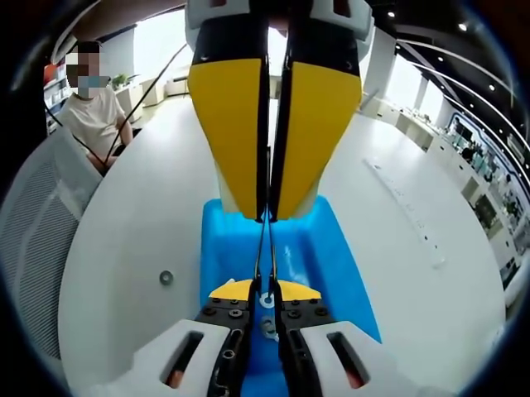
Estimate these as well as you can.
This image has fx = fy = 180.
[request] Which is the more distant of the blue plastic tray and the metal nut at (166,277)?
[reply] The blue plastic tray is further.
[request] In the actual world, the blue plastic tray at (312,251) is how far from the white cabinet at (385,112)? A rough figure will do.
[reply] 3357 millimetres
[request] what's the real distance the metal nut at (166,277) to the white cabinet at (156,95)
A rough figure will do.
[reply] About 4250 millimetres apart.
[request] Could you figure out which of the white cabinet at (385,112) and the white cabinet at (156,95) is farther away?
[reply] The white cabinet at (156,95), it's more distant.
